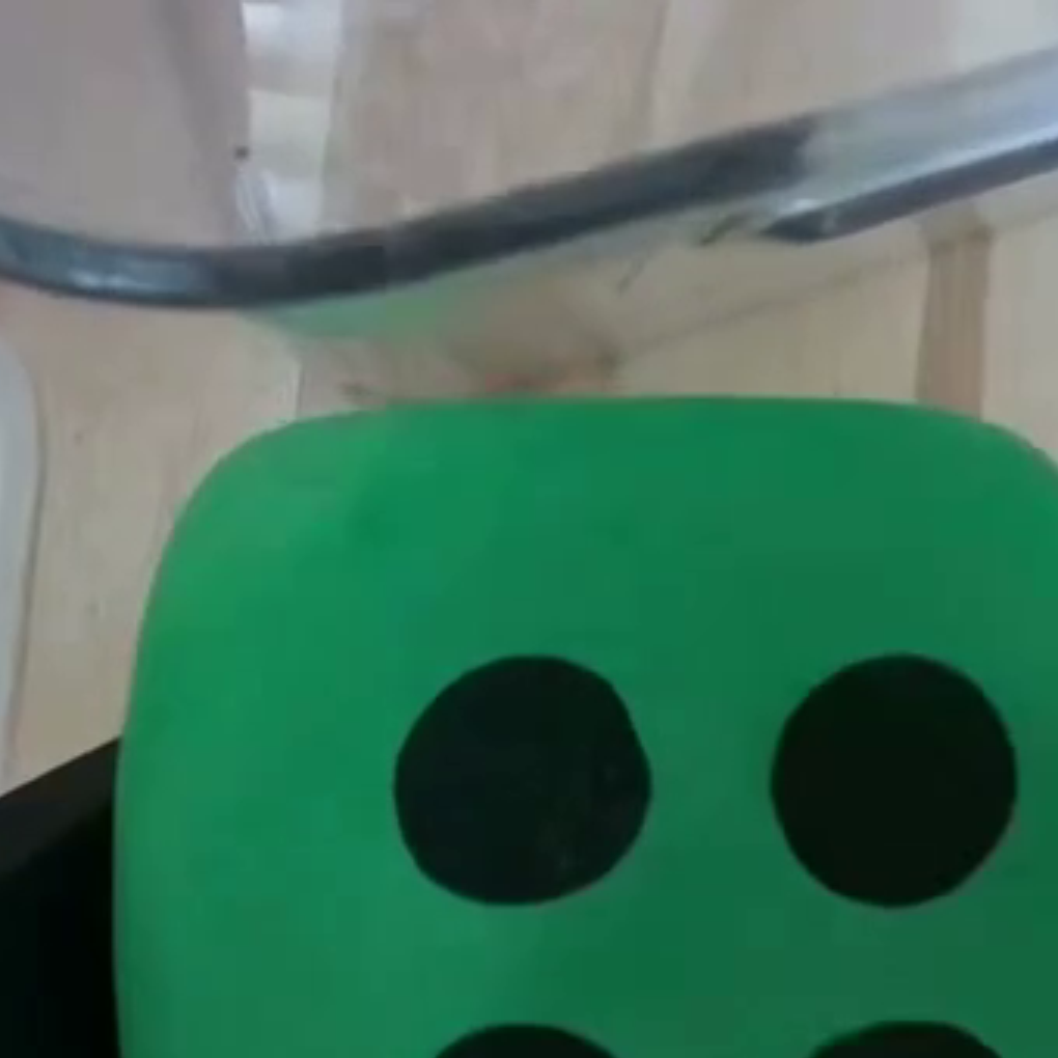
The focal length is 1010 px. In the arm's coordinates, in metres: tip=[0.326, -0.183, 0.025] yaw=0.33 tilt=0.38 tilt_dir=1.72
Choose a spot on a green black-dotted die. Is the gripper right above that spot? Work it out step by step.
Green black-dotted die: pixel (661, 717)
Spot straight below the gripper: (634, 746)
Error right in the picture ~ -0.005 m, after correcting for the viewing angle (in raw pixels, the point is right of the landing spot)
Error up in the picture ~ 0.008 m
Picture right, in the arm's axes = (cos(yaw), sin(yaw)) = (cos(0.33), sin(0.33)) = (0.946, 0.324)
Picture up, in the arm's axes = (-sin(yaw), cos(yaw)) = (-0.324, 0.946)
Move = error right * picture right + error up * picture up = -0.005 * (0.946, 0.324) + 0.008 * (-0.324, 0.946) = (-0.007, 0.006) m
Target = tip + move = (0.326, -0.183) + (-0.007, 0.006) = (0.319, -0.177) m
Distance to move = sqrt((-0.007)**2 + 0.006**2) = 0.009 m
Lined up (within 0.02 m)? 0.009 < 0.02, so yes
